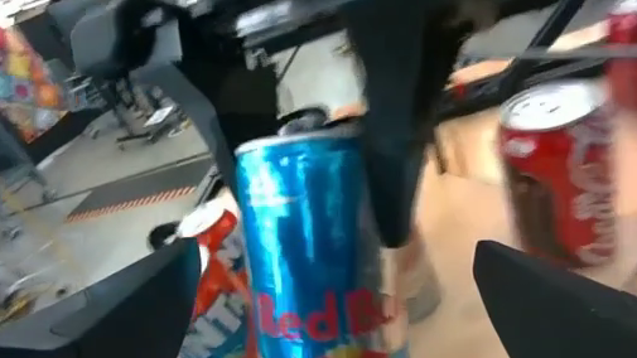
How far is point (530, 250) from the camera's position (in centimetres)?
30.3

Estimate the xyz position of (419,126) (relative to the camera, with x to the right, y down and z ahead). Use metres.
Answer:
(0.029, -0.015, 0.118)

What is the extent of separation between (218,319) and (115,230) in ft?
9.389

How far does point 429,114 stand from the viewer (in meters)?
0.125

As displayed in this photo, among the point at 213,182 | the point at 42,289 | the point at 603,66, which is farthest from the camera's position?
the point at 42,289

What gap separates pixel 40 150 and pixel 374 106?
5690mm

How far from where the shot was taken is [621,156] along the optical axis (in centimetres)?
43.8

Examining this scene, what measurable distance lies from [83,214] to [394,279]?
3.618 meters

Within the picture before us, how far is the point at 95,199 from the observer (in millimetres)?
3376

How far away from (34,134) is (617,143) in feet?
18.740

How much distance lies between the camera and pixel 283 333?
12.2 centimetres

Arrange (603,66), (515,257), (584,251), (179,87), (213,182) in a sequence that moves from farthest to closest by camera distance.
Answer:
(213,182), (603,66), (584,251), (179,87), (515,257)

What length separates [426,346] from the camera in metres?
0.293

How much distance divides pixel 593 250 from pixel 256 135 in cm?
24.7

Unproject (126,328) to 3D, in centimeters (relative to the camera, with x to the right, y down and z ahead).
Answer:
(-3.3, 2.6, 6.8)

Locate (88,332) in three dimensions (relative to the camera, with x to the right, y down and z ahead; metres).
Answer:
(-0.034, 0.023, 0.058)

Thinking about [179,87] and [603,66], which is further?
[603,66]

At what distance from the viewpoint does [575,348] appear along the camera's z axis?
74mm

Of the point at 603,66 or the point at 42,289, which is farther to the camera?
the point at 42,289

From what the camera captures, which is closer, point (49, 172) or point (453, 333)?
point (453, 333)

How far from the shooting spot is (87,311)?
0.207ft

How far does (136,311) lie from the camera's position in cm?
7.1

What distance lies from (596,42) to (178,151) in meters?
3.330
